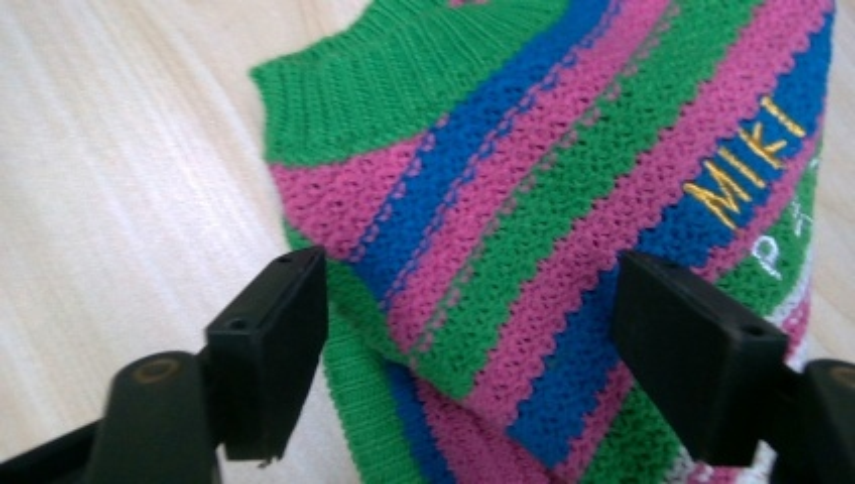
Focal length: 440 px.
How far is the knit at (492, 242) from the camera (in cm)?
10.5
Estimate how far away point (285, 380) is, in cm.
7.2
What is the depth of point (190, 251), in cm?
12.7
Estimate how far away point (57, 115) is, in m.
0.130
